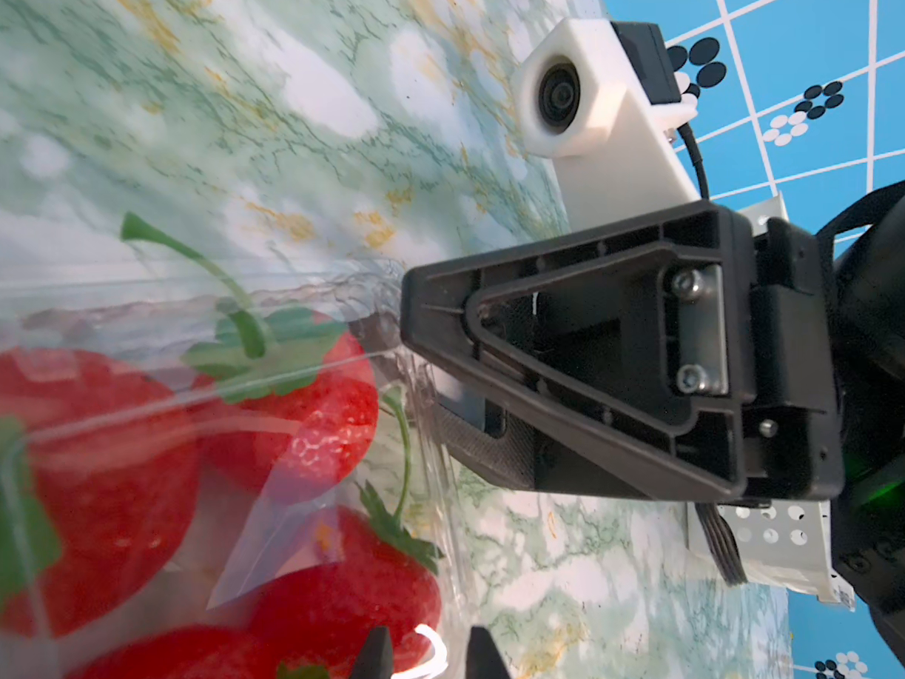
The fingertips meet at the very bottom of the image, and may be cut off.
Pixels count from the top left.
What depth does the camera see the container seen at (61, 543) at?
8.5 centimeters.
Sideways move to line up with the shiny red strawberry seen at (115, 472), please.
Left by 5.4 centimeters.
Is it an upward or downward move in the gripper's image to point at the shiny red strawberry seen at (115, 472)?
Up.
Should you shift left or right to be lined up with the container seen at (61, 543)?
Left.
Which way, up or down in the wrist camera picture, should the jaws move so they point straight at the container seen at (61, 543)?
Up.
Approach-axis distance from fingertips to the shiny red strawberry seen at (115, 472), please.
1.0 centimeters.
